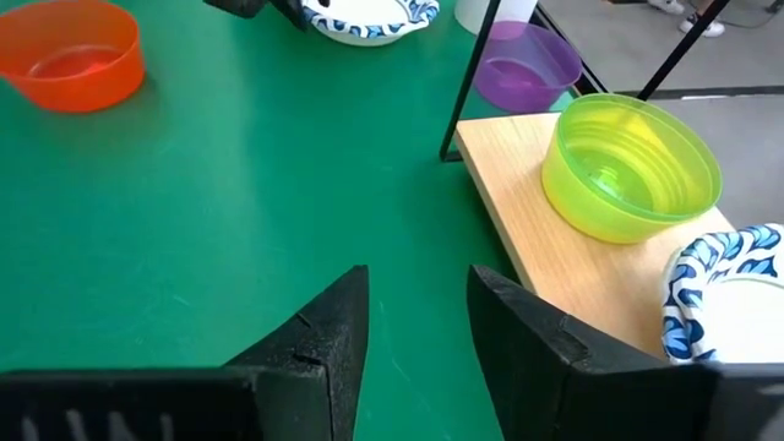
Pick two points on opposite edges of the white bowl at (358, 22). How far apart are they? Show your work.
Physical span: about 12.5 cm
Edge pixels: (310, 23), (429, 23)
Span in pixels = 429 - 310 = 119 px
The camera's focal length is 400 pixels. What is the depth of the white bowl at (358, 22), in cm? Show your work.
Distance = focal length * physical span / span in pixels = 400 * 12.5 / 119 = 42.0 cm
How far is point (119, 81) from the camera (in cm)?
34.1
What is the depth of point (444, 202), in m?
0.338
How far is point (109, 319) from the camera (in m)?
0.250
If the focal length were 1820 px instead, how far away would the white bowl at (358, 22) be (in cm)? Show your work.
Distance = focal length * physical span / span in pixels = 1820 * 12.5 / 119 = 191.2 cm
